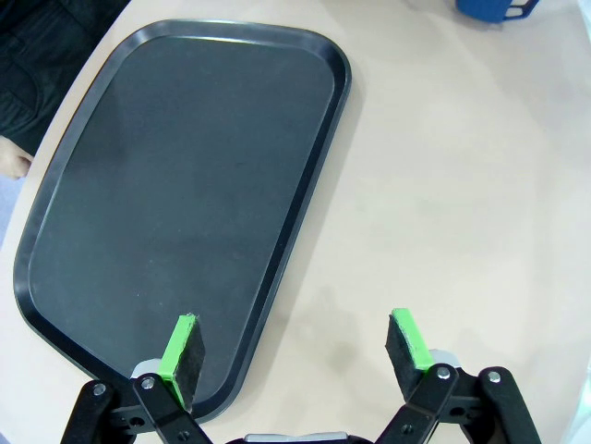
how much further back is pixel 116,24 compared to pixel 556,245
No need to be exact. Compared with pixel 556,245, pixel 116,24 is farther from the lens by 5 in.
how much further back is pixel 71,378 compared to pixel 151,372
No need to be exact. Compared with pixel 151,372, pixel 71,378 is farther from the lens by 6 in.
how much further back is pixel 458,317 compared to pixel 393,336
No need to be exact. Compared with pixel 393,336, pixel 458,317 is farther from the lens by 4 in.
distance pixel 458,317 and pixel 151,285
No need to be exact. The distance of pixel 458,317 from pixel 151,285 is about 9 in.
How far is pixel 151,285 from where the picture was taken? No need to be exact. The camera is separated from pixel 151,285 by 10 in.
